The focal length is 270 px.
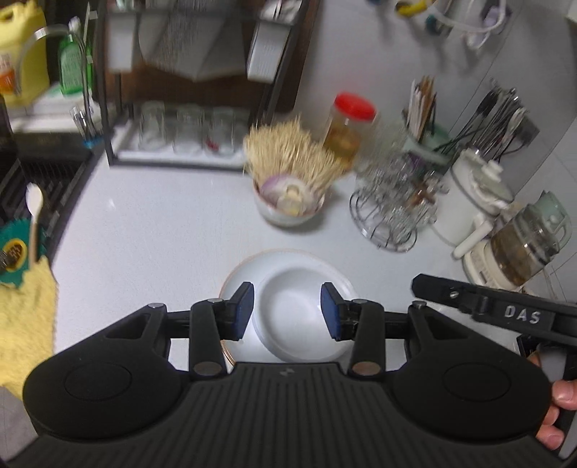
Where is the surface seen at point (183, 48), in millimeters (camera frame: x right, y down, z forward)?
(-152, -259, 310)

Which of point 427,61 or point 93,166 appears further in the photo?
point 427,61

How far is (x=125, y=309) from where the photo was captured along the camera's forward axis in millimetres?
292

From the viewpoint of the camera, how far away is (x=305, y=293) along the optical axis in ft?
1.224

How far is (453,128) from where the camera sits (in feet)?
2.073

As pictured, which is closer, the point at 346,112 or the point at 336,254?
the point at 336,254

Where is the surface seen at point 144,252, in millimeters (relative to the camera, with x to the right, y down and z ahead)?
(-208, 38, 351)

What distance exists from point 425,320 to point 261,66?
0.400m

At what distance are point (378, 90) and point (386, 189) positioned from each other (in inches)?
10.11

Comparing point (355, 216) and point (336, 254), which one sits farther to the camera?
point (355, 216)

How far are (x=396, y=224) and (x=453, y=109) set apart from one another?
0.430 metres

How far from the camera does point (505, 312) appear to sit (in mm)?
116

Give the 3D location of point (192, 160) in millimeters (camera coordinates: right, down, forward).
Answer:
(-178, -122, 471)

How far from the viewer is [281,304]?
0.353 metres

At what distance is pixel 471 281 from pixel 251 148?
1.782 feet

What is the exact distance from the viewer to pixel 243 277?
33.1cm

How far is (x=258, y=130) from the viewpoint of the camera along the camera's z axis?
0.418 metres

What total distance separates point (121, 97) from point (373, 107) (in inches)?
20.23

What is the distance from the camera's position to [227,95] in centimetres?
45.7

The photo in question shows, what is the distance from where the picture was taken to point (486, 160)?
1.936 ft

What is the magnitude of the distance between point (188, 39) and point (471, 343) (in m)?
0.432

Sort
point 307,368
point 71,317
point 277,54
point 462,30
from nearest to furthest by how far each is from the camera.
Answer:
point 307,368, point 71,317, point 277,54, point 462,30

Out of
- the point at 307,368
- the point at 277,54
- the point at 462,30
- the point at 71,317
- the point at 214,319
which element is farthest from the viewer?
the point at 462,30
